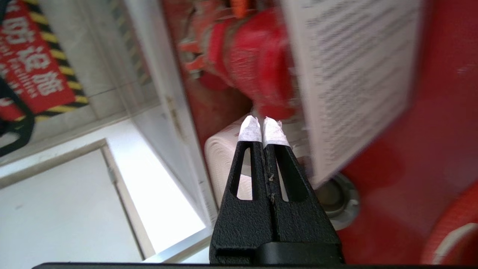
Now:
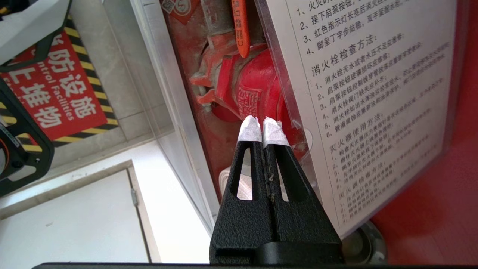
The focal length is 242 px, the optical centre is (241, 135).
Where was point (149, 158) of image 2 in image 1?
[124, 136]
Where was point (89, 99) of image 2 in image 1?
[54, 74]
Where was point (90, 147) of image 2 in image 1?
[58, 126]
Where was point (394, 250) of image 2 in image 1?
[364, 200]
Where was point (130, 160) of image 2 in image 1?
[103, 139]
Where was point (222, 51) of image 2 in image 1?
[211, 16]
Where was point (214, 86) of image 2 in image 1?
[204, 51]
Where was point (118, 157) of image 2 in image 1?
[90, 137]
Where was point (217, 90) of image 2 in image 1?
[208, 55]
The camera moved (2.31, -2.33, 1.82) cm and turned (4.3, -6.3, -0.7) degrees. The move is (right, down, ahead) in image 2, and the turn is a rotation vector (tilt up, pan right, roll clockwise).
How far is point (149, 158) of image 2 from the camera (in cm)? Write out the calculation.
In image 1: (124, 136)
Lens distortion: small
Corrected for the turn = (124, 136) rotated by (-4.3, 6.3, 0.7) degrees = (155, 153)
Parallax in x = 155 - 149 = 6 px, too small to triangulate
Depth by eye ≈ 115.8 cm
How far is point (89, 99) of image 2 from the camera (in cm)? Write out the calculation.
In image 1: (54, 74)
Lens distortion: small
Corrected for the turn = (54, 74) rotated by (-4.3, 6.3, 0.7) degrees = (96, 95)
Parallax in x = 96 - 89 = 7 px, too small to triangulate
Depth by eye ≈ 128.7 cm
